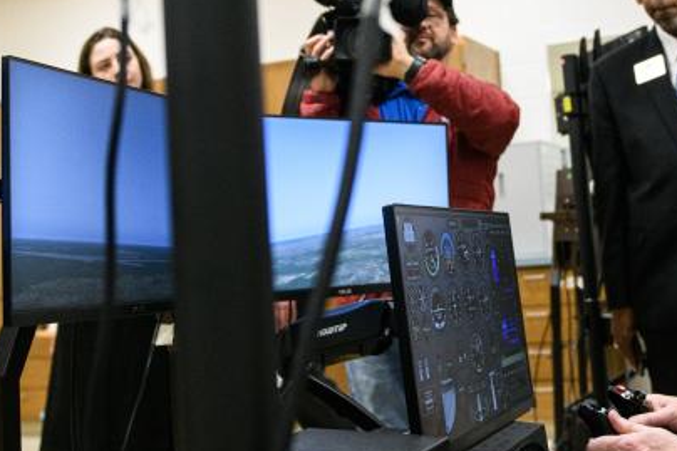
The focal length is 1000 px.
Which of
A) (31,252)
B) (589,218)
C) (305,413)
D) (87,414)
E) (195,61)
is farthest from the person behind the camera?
(589,218)

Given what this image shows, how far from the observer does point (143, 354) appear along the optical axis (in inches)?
74.4

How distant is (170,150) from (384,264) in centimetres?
119

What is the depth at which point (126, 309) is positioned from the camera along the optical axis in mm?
1181

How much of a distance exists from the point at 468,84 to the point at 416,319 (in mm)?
1133

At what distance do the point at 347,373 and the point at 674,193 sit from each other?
101cm

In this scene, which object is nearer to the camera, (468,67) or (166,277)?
(166,277)

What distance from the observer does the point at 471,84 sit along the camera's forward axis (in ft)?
6.88

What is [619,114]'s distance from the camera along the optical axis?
106 inches

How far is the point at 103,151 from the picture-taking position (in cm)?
118

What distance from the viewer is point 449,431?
1061 mm

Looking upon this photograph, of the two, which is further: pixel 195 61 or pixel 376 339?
pixel 376 339

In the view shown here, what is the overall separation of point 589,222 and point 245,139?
2099mm

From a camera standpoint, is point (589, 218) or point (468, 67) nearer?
point (589, 218)

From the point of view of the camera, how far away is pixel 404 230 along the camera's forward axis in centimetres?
108

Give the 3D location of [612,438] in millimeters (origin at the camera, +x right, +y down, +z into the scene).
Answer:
(294, 227, 1071)

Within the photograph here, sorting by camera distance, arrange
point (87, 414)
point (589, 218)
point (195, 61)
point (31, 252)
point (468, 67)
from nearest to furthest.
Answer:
point (195, 61) < point (87, 414) < point (31, 252) < point (589, 218) < point (468, 67)

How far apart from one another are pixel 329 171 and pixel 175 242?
1137 mm

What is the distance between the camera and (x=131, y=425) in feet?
3.50

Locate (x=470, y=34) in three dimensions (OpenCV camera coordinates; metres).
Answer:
(0.80, -1.17, 6.00)

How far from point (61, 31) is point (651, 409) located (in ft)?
21.8

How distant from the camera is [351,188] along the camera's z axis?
1.49 ft

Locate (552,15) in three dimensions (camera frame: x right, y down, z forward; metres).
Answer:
(1.26, -1.23, 5.73)
